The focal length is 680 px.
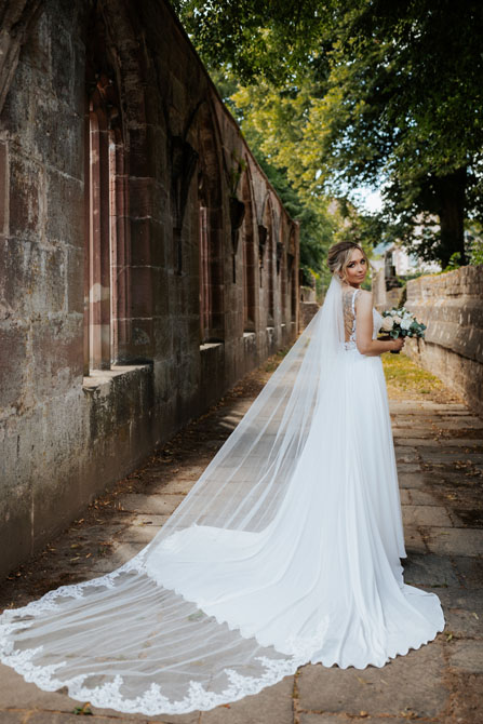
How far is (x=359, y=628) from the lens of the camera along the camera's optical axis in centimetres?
307

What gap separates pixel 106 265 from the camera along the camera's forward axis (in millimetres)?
6152

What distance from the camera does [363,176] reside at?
20922 mm

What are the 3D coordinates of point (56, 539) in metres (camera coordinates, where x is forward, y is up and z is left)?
(4.34, -1.13, 1.18)

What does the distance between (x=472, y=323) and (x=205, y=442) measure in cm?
460

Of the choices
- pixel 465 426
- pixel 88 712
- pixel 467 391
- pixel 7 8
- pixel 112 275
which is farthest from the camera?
pixel 467 391

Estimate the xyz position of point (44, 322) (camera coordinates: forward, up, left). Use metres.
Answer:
(4.18, 0.24, 1.21)

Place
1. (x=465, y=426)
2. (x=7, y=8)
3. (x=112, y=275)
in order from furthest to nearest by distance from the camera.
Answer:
1. (x=465, y=426)
2. (x=112, y=275)
3. (x=7, y=8)

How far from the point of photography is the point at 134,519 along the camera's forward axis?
4.79 metres

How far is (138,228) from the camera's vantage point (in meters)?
6.63

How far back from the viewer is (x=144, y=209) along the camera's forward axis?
21.7 ft

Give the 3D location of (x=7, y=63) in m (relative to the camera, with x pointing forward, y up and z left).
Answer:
(3.57, 1.57, 1.23)

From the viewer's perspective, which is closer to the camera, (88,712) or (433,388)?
(88,712)

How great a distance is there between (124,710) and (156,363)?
4.58 meters

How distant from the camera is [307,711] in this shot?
2.47 meters

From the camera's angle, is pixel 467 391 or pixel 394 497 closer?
pixel 394 497

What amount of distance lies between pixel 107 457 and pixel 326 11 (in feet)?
20.8

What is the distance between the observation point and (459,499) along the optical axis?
17.4 ft

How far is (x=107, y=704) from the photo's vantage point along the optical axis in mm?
2486

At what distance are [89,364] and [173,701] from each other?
3633mm

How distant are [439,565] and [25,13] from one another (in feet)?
12.6

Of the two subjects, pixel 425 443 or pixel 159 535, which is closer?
pixel 159 535

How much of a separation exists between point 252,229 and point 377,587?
41.1 feet
